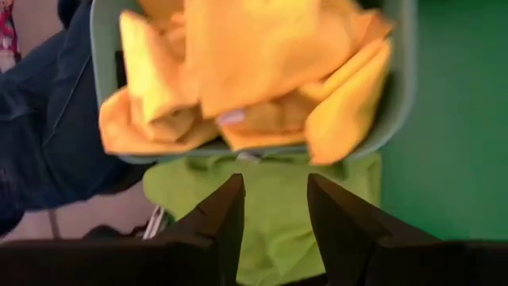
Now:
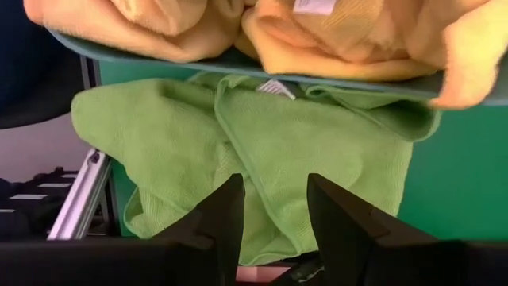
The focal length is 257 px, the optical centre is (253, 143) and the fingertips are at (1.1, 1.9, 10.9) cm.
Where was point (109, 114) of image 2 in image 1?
[162, 183]
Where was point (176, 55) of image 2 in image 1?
[181, 149]
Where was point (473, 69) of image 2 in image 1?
[321, 140]
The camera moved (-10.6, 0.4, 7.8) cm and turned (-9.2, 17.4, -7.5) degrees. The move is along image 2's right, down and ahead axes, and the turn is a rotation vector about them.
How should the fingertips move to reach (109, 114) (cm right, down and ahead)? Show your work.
Same point in image 1: (162, 183)
Lens distortion: small
Without the rotation = (162, 183) rotated by (9.2, -17.4, 7.5) degrees = (59, 125)
Parallax in x = 59 - 109 = -50 px
Pixels from centre = 59 - 253 = -194 px
Depth = (focal length * move right - pixels from centre * move ahead) / parallax = (257 * (-10.6) - (-194) * 7.8) / (-50) = (-2724.2 - (-1513.2)) / (-50) = -1211 / (-50) = 24.2 cm
Right of the camera = (x - centre x) * depth / focal length = (109 - 253) * 24.2 / 257 = -13.6 cm
Down from the camera = (y - centre y) * depth / focal length = (114 - 143) * 24.2 / 257 = -2.7 cm
From the fingertips = (right, down, depth) - fingertips = (-13.6, -2.7, 24.2) - (1.1, 1.9, 10.9) = (-14.7, -4.6, 13.3) cm
Between the fingers? no
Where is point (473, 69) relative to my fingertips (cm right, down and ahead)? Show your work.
Same point in image 1: (321, 140)
Lens distortion: small
Without the rotation = (321, 140) rotated by (9.2, -17.4, 7.5) degrees = (244, 103)
Parallax in x = 244 - 473 = -229 px
Pixels from centre = 244 - 253 = -9 px
Depth = (focal length * move right - pixels from centre * move ahead) / parallax = (257 * (-10.6) - (-9) * 7.8) / (-229) = (-2724.2 - (-70.2)) / (-229) = -2654 / (-229) = 11.6 cm
Right of the camera ≈ 10.1 cm
Down from the camera ≈ -3.4 cm
From the fingertips = (right, down, depth) - fingertips = (10.1, -3.4, 11.6) - (1.1, 1.9, 10.9) = (9.0, -5.3, 0.7) cm
Between the fingers? no
